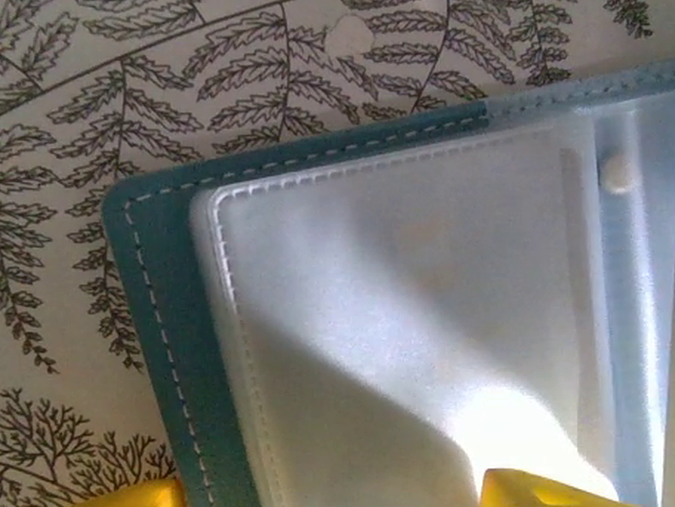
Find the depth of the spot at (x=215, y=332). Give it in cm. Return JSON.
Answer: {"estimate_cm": 8.2}
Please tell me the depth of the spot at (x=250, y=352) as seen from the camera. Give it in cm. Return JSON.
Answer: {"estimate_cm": 8.3}
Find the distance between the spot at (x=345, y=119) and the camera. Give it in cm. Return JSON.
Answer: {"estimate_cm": 9.0}
